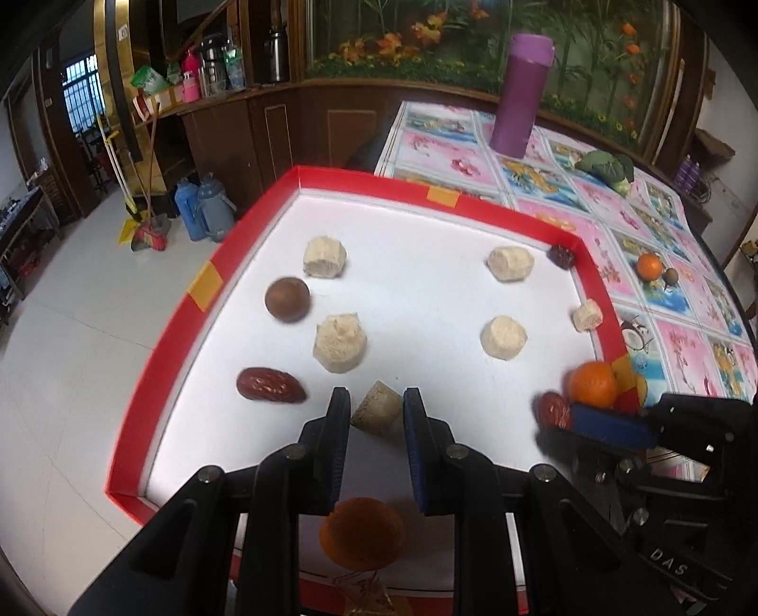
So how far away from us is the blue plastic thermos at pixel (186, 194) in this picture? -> Close to 46.1 inches.
